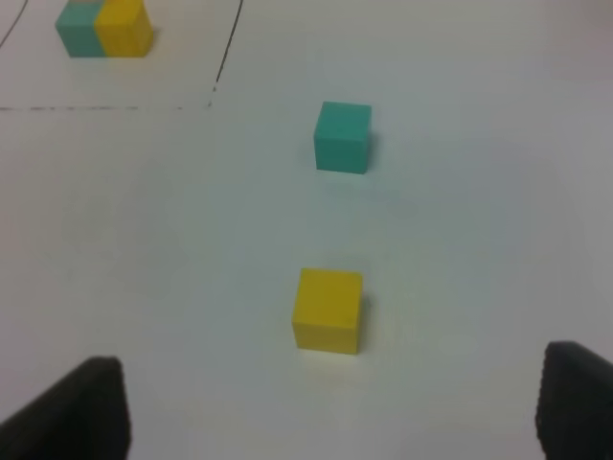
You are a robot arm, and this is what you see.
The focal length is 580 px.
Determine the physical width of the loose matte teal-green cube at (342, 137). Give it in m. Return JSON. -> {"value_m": 0.04}
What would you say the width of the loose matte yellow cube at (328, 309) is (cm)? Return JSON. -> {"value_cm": 4}
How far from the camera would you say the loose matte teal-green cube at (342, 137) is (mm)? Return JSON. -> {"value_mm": 405}
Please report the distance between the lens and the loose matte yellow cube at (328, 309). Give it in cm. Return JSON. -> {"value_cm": 32}
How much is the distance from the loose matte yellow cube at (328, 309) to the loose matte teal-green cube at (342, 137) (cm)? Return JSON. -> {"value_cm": 14}
